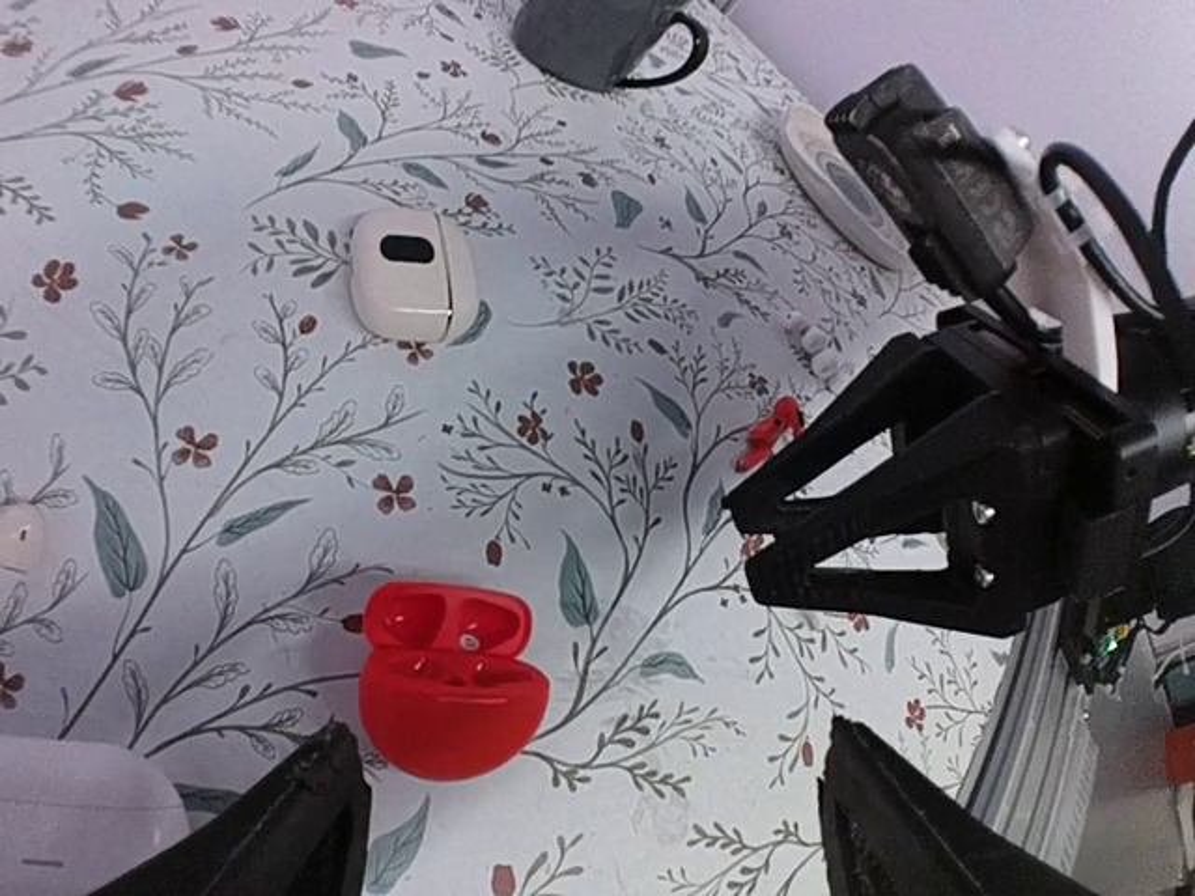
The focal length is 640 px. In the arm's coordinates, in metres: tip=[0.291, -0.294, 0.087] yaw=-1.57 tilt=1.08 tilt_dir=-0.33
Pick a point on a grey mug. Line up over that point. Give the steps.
Grey mug: pixel (587, 42)
Where the gripper would land: (457, 766)
Offset right in the picture ≈ 0.024 m
Offset up in the picture ≈ 0.364 m
Picture right, in the arm's axes = (cos(yaw), sin(yaw)) = (cos(-1.57), sin(-1.57)) = (0.001, -1.000)
Picture up, in the arm's axes = (-sin(yaw), cos(yaw)) = (1.000, 0.001)
Move = offset right × picture right + offset up × picture up = 0.024 × (0.001, -1.000) + 0.364 × (1.000, 0.001) = (0.364, -0.024) m
New position = tip + move = (0.291, -0.294) + (0.364, -0.024) = (0.655, -0.318) m
Length of the move = √(0.364² + (-0.024)²) = 0.365 m
Lined up before moving (within 0.02 m)? 0.365 ≥ 0.02, so no
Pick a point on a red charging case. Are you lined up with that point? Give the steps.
Red charging case: pixel (454, 708)
Where the gripper would land: (457, 766)
Offset right in the picture ≈ -0.005 m
Offset up in the picture ≈ 0.014 m
Picture right, in the arm's axes = (cos(yaw), sin(yaw)) = (cos(-1.57), sin(-1.57)) = (0.001, -1.000)
Picture up, in the arm's axes = (-sin(yaw), cos(yaw)) = (1.000, 0.001)
Move = offset right × picture right + offset up × picture up = -0.005 × (0.001, -1.000) + 0.014 × (1.000, 0.001) = (0.014, 0.005) m
New position = tip + move = (0.291, -0.294) + (0.014, 0.005) = (0.305, -0.289) m
Length of the move = √(0.014² + 0.005²) = 0.015 m
Lined up (within 0.02 m)? 0.015 < 0.02, so yes
